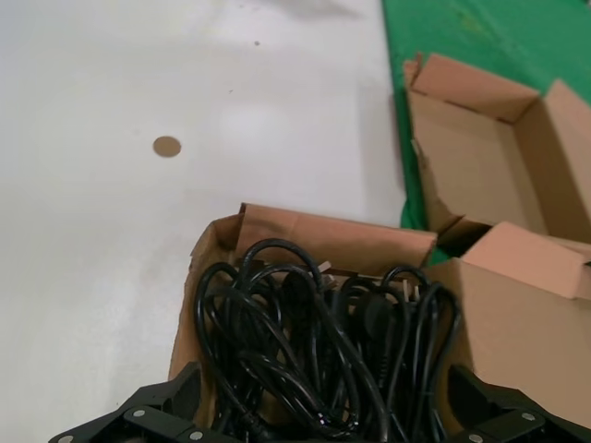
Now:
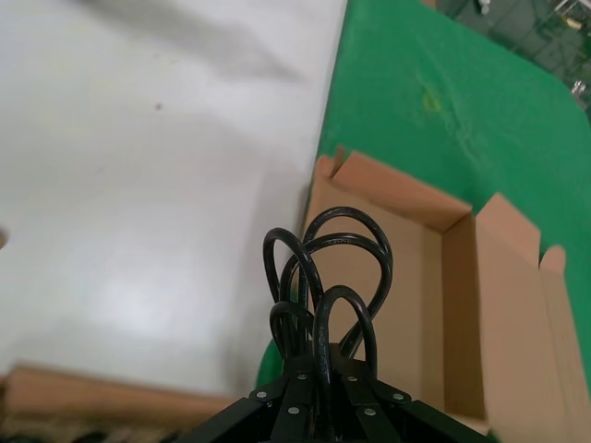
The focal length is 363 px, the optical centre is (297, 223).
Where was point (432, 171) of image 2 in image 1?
hidden
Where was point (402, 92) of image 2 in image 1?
[444, 18]
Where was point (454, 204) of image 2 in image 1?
[524, 90]
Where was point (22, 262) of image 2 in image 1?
[196, 163]
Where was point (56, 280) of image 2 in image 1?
[225, 174]
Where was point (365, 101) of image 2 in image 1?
[416, 28]
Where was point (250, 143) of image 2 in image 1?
[336, 66]
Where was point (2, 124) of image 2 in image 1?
[145, 66]
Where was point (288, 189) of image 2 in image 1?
[377, 99]
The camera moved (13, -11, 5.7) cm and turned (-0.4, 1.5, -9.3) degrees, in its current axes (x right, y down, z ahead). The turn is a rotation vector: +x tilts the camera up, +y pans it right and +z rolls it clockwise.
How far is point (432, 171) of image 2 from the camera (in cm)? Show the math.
In image 1: hidden, so can't triangulate
Depth by eye ≈ 52.3 cm
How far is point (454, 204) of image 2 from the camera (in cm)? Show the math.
In image 1: (524, 90)
Lens distortion: small
Corrected for the turn = (524, 90) rotated by (0.4, -1.5, 9.3) degrees = (530, 127)
Disparity in y = 127 - 204 = -77 px
Pixels from centre = 127 - 223 = -96 px
Depth = (focal length · move down - pixels from centre · move ahead) / disparity = (363 · (-11) - (-96) · 5.7) / (-77) = (-3993 - (-547.2)) / (-77) = -3445.8 / (-77) = 44.8 cm
